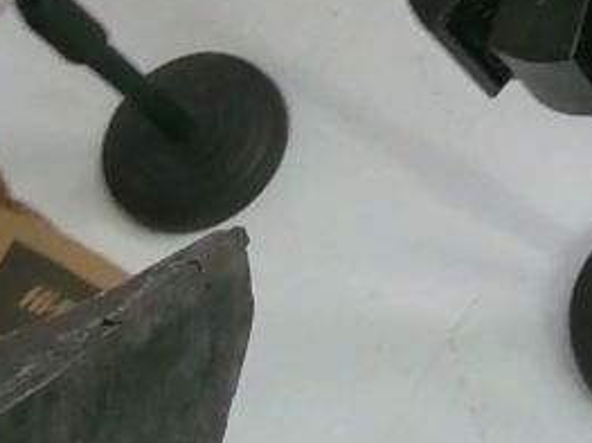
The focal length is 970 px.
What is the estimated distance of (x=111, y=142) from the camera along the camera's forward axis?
1.936ft

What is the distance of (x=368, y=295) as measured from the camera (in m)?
0.505

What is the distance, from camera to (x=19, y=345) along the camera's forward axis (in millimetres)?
111

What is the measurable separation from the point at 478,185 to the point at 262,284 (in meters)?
0.125

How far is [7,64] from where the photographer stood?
0.671 metres

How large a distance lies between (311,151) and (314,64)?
2.27 inches

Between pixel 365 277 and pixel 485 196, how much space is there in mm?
74

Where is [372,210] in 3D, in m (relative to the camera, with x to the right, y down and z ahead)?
(0.042, -0.006, 0.522)

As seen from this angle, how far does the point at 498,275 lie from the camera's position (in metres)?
0.479

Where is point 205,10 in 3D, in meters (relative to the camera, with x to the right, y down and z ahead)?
(-0.053, -0.132, 0.625)

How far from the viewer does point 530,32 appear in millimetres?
159

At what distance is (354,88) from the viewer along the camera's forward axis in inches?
21.92

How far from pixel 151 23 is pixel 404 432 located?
312mm

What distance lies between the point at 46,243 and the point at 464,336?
19.2 cm

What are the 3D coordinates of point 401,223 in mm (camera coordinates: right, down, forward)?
(56, 1, 512)

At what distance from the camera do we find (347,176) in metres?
0.537

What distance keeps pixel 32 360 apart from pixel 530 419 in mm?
376

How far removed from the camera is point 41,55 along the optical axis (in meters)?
0.663
